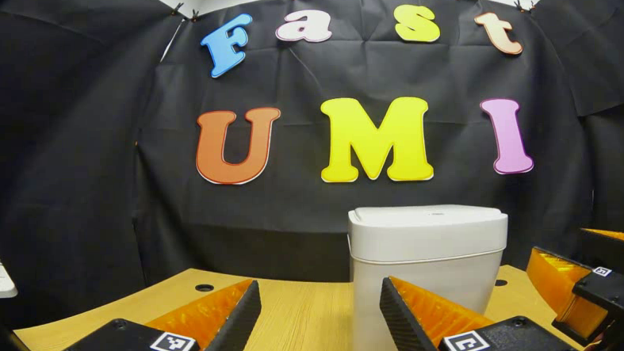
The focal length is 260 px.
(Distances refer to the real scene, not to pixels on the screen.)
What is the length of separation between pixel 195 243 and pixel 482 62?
118.2 centimetres

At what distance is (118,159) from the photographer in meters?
0.657

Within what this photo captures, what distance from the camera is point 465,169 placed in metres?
0.642

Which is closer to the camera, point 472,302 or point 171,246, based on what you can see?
point 472,302

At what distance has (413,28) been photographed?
0.720 m

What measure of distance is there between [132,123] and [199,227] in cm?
47.9

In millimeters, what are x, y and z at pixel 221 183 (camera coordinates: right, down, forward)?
(-270, 26, 721)

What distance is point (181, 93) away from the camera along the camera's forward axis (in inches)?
30.68

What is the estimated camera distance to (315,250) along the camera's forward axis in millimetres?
660

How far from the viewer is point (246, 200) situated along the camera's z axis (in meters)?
0.702

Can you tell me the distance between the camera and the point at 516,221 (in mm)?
595

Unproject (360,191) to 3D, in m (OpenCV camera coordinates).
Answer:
(0.131, 0.049, 0.675)

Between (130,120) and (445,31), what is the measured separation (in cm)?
118.8

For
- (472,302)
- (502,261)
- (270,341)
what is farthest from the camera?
(502,261)

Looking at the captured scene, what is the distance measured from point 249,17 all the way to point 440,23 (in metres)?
0.750

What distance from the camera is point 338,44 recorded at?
741 millimetres

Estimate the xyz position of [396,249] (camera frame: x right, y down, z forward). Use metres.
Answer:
(0.075, 0.075, 0.207)

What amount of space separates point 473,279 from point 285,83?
2.465 feet

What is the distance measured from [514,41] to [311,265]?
122.1cm

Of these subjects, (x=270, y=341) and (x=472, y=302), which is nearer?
(x=472, y=302)

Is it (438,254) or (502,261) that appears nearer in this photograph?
(438,254)

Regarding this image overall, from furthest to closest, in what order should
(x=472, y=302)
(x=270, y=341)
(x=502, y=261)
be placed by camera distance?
1. (x=502, y=261)
2. (x=270, y=341)
3. (x=472, y=302)

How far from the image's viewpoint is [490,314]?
12.84 inches
